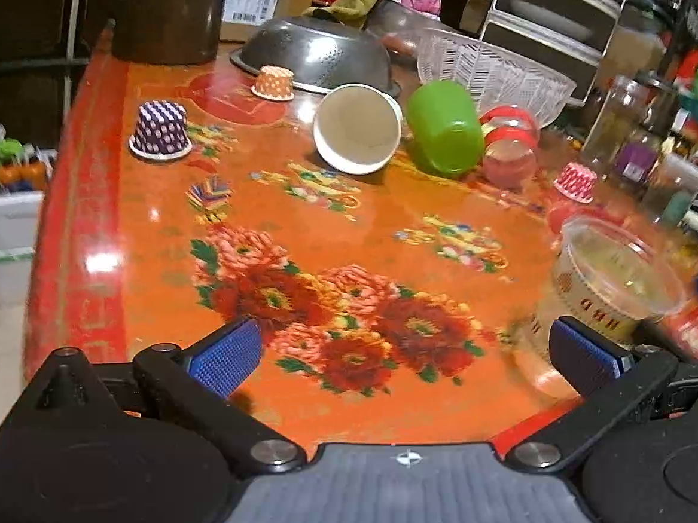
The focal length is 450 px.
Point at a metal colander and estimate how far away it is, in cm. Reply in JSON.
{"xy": [314, 55], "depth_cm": 53.0}
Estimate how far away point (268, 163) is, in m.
0.337
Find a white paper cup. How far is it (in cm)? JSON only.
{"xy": [359, 136], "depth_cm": 34.6}
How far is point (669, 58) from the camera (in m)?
1.014
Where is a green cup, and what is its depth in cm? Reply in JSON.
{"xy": [444, 136], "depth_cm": 39.3}
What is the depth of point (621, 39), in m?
0.995
